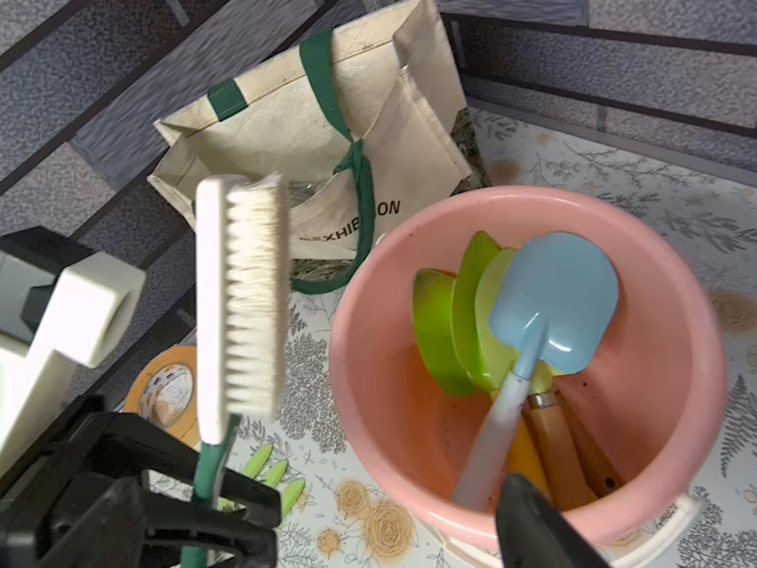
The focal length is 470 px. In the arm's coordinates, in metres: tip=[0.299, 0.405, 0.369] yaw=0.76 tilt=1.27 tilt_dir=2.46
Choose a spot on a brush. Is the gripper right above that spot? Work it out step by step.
Brush: pixel (242, 306)
Spot straight below the gripper: below the image
Error right in the image ~ -0.036 m
Error up in the image ~ 0.068 m
Image right, in the arm's axes = (cos(yaw), sin(yaw)) = (cos(0.76), sin(0.76)) = (0.725, 0.689)
Image up, in the arm's axes = (-sin(yaw), cos(yaw)) = (-0.689, 0.725)
Move = error right * image right + error up * image up = -0.036 * (0.725, 0.689) + 0.068 * (-0.689, 0.725) = (-0.073, 0.024) m
Goal = tip + move = (0.299, 0.405) + (-0.073, 0.024) = (0.226, 0.429) m
Distance to move = sqrt((-0.073)**2 + 0.024**2) = 0.077 m
Lined up (within 0.02 m)? 0.077 >= 0.02, so no
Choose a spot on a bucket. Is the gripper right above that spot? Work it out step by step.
Bucket: pixel (656, 363)
Spot straight below the gripper: below the image
Error right in the image ~ 0.130 m
Error up in the image ~ 0.122 m
Image right, in the arm's axes = (cos(yaw), sin(yaw)) = (cos(0.76), sin(0.76)) = (0.725, 0.689)
Image up, in the arm's axes = (-sin(yaw), cos(yaw)) = (-0.689, 0.725)
Move = error right * image right + error up * image up = 0.130 * (0.725, 0.689) + 0.122 * (-0.689, 0.725) = (0.010, 0.178) m
Goal = tip + move = (0.299, 0.405) + (0.010, 0.178) = (0.309, 0.583) m
Distance to move = sqrt(0.010**2 + 0.178**2) = 0.178 m
Lined up (within 0.02 m)? 0.178 >= 0.02, so no
